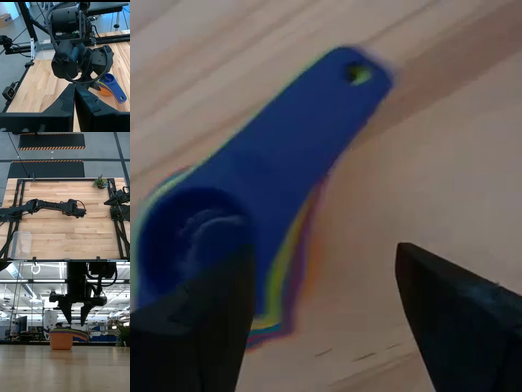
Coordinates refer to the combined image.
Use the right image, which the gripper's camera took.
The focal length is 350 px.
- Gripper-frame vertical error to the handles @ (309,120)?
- Offset is 38 mm up.
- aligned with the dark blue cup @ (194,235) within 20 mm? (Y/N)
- N
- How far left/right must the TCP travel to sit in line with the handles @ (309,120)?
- Around 7 mm to the left.
